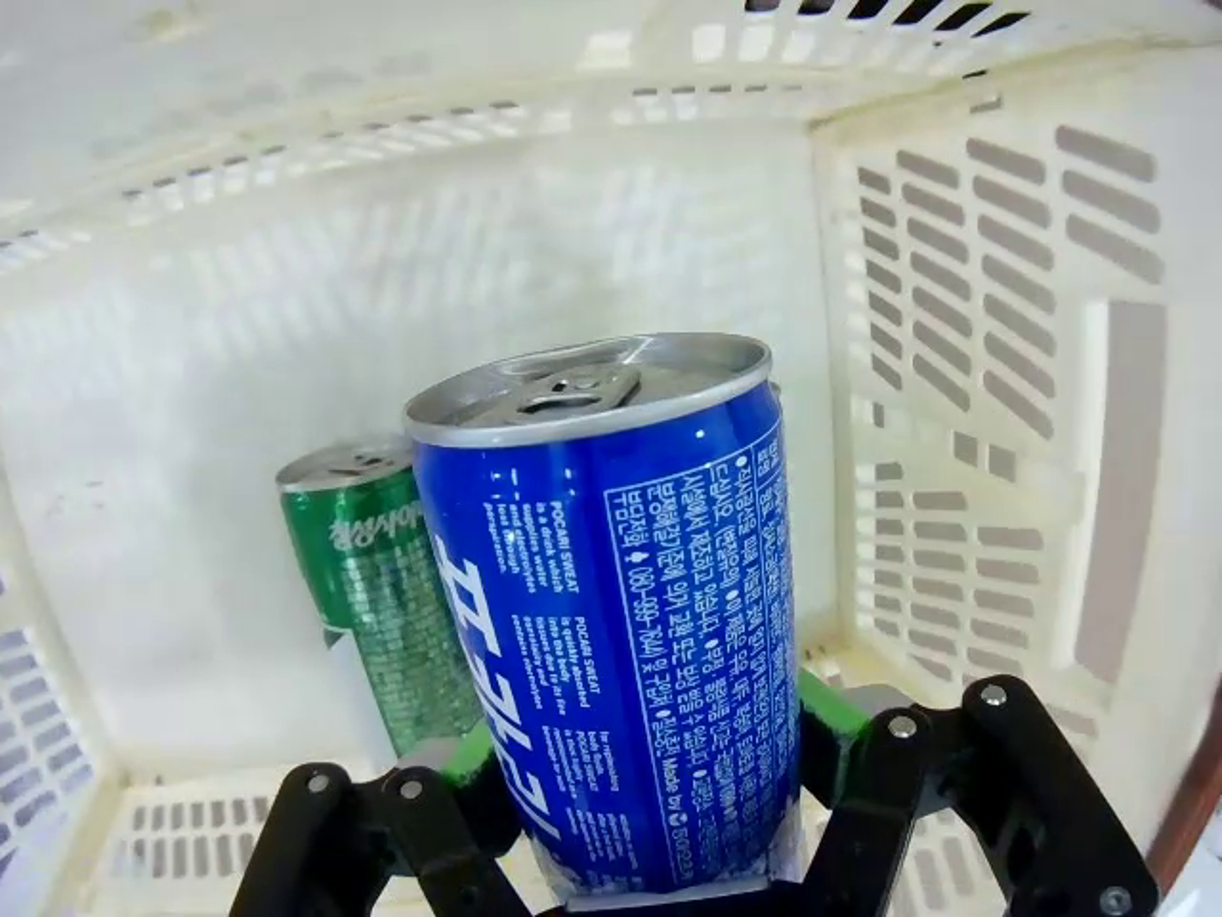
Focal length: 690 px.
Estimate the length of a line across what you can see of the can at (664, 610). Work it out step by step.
True size ~ 4.8 cm
Endpoints: (465, 648), (791, 587)
Size in pixels = sqrt((791 - 465)**2 + (648 - 587)**2) = 332 px
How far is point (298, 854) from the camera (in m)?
0.086
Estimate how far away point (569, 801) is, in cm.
9.5
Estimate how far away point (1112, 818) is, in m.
0.070
